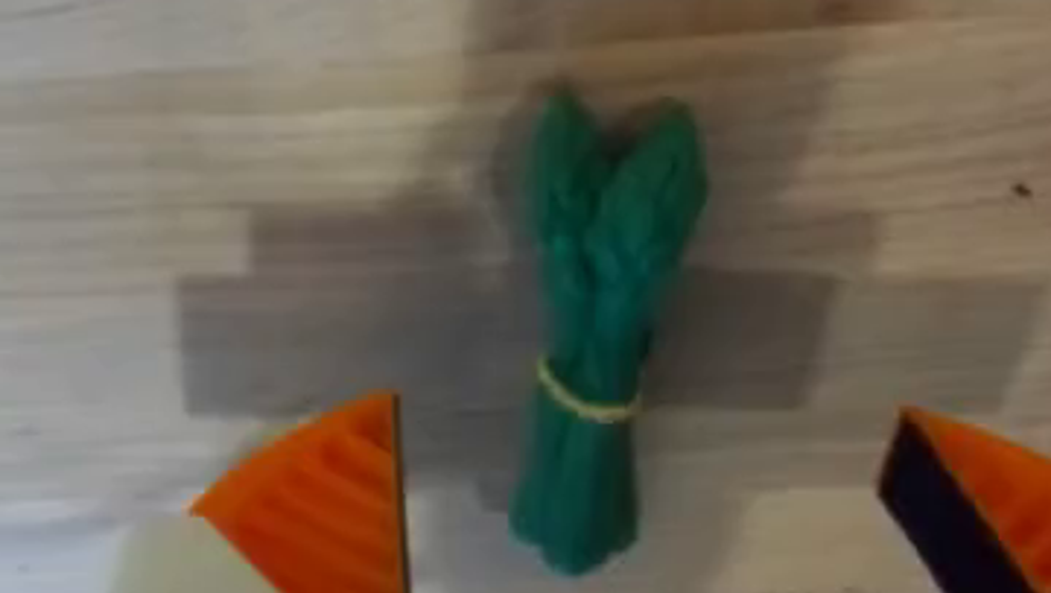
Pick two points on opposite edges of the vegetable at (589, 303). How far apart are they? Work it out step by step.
True size ≈ 8.8 cm
Edge pixels: (540, 554), (624, 133)
Size in the image = √((624 − 540)² + (554 − 133)²) = 429 px
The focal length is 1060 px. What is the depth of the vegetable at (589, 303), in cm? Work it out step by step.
Distance = focal length × true size ÷ size in the image = 1060 × 8.8 ÷ 429 = 21.7 cm
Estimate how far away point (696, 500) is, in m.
0.25
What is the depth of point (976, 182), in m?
0.21
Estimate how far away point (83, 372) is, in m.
0.22
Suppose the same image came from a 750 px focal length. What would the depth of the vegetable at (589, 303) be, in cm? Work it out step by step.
Distance = focal length × true size ÷ size in the image = 750 × 8.8 ÷ 429 = 15.4 cm
